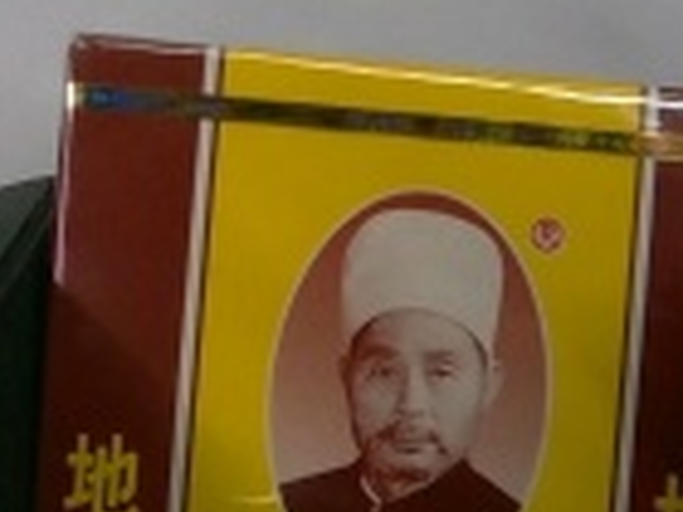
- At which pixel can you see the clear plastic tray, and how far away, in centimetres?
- Not in frame
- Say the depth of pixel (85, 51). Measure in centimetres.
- 8.0 centimetres
